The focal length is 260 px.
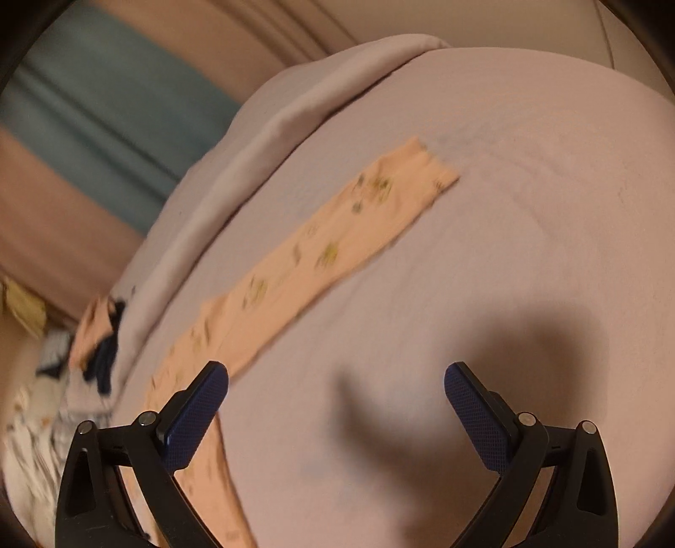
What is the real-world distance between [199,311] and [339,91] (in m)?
0.497

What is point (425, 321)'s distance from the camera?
15.6 centimetres

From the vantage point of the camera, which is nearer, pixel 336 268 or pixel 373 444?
pixel 373 444

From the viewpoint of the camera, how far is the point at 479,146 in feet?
0.614

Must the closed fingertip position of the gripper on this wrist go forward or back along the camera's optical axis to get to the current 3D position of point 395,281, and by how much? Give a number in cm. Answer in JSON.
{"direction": "forward", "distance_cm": 5.6}

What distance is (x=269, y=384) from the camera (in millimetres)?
217

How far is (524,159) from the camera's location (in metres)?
0.153

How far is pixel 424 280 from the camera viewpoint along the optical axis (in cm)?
17.0

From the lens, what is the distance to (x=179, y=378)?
0.344 m

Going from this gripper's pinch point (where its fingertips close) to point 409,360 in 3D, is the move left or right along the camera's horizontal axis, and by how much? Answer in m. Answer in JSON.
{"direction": "right", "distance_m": 0.044}

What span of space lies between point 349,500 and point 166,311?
0.605m

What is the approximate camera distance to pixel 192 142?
951mm

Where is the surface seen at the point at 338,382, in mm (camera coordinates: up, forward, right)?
(-65, 176, 2)

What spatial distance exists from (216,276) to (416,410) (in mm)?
378

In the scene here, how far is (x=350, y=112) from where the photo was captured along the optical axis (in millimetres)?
396

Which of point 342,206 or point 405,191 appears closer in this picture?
point 405,191

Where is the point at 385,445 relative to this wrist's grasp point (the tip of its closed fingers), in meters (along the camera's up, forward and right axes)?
(-0.056, 0.004, 0.028)

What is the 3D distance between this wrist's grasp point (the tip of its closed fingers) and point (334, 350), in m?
0.063

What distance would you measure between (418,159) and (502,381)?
0.212 m

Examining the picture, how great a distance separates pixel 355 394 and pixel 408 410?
0.040 m

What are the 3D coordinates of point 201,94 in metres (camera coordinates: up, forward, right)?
(0.914, 0.838, -0.631)

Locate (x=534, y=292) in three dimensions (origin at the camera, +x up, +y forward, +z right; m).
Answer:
(-0.001, 0.119, 0.115)

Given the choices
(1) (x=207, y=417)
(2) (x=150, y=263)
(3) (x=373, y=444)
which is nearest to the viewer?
(1) (x=207, y=417)

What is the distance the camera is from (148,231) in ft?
3.499

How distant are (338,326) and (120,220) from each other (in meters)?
1.414

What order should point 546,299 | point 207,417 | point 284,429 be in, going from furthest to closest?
point 284,429, point 546,299, point 207,417

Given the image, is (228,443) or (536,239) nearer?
(536,239)
